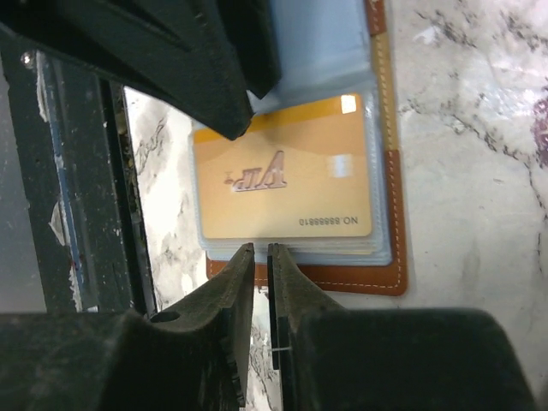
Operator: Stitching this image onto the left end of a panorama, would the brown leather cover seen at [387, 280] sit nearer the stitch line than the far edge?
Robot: Yes
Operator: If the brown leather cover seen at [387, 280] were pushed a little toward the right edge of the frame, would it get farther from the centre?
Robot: Yes
